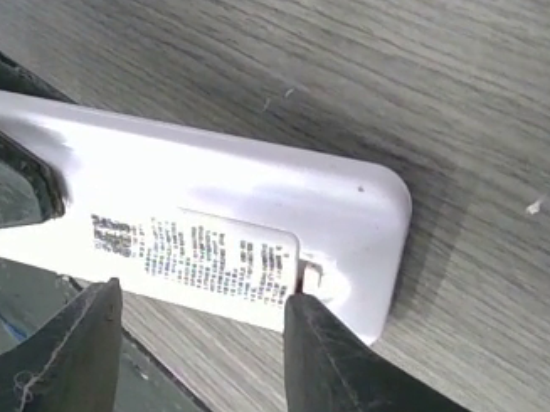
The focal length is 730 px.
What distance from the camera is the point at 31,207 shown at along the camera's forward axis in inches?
6.74

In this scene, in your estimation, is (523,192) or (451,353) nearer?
(523,192)

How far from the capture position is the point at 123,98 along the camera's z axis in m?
0.25

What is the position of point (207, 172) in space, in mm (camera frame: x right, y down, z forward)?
(-16, -8, 166)

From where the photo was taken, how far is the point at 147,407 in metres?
0.29

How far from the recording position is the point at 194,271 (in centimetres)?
17.6

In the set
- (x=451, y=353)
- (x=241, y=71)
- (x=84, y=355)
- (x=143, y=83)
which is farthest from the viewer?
(x=143, y=83)

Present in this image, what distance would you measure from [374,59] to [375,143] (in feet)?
0.07

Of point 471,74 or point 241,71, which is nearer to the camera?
point 471,74

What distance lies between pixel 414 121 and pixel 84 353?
9.8cm

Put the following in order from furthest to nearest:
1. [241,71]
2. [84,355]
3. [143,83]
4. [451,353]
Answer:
[143,83]
[241,71]
[451,353]
[84,355]

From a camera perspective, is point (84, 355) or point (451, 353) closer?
point (84, 355)

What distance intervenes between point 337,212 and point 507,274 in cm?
4.0

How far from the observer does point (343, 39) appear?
0.18m

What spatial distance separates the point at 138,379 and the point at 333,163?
162 mm

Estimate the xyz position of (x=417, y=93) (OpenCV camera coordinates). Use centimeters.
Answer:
(3.2, -2.5, 16.9)

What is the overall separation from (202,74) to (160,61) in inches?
0.77

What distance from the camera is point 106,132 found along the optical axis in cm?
17.1

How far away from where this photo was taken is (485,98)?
158 mm

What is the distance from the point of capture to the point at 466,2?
155 millimetres

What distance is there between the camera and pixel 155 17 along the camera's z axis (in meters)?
0.22

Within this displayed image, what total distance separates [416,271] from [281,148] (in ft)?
0.15

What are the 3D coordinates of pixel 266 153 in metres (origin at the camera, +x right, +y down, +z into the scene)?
(-0.002, -0.012, 0.167)
